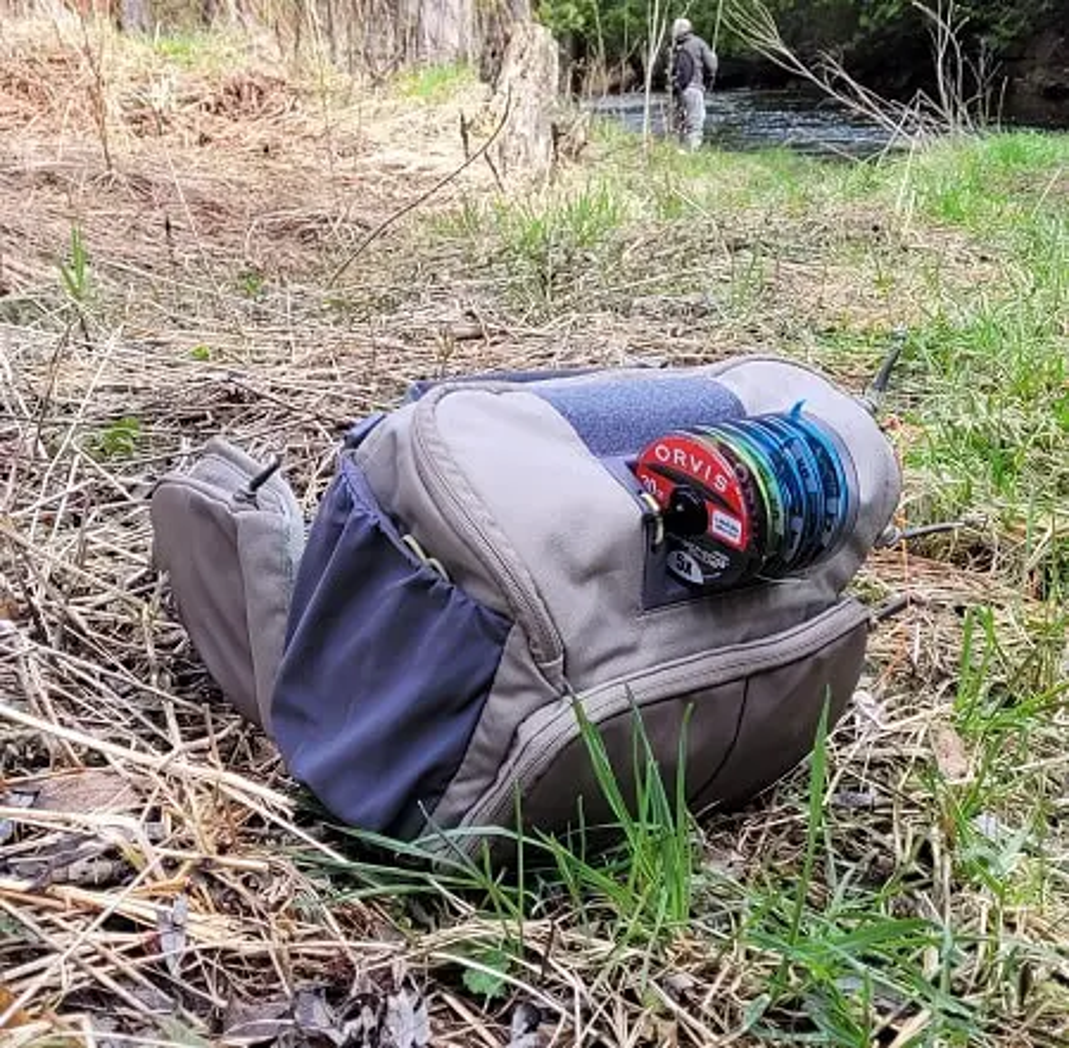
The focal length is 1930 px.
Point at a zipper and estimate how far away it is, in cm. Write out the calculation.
Pixel: (654, 692)
Edges: (464, 821), (858, 602)
Apparent span = √((858 - 464)² + (821 - 602)²) = 451 px
Physical span ≈ 24.0 cm
Distance from the camera = focal length · physical span / apparent span = 1930 · 24.0 / 451 = 102.7 cm
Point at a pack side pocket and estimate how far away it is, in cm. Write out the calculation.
Pixel: (713, 709)
Edges: (466, 818), (861, 657)
Apparent span = √((861 - 466)² + (818 - 657)²) = 427 px
Physical span ≈ 23.4 cm
Distance from the camera = focal length · physical span / apparent span = 1930 · 23.4 / 427 = 105.8 cm
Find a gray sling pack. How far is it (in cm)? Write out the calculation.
Pixel: (523, 600)
Edges: (188, 621), (851, 578)
Apparent span = √((851 - 188)² + (621 - 578)²) = 664 px
Physical span ≈ 35.8 cm
Distance from the camera = focal length · physical span / apparent span = 1930 · 35.8 / 664 = 104.1 cm
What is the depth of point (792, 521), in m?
1.04
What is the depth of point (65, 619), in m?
1.26
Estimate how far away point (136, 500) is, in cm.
145.4
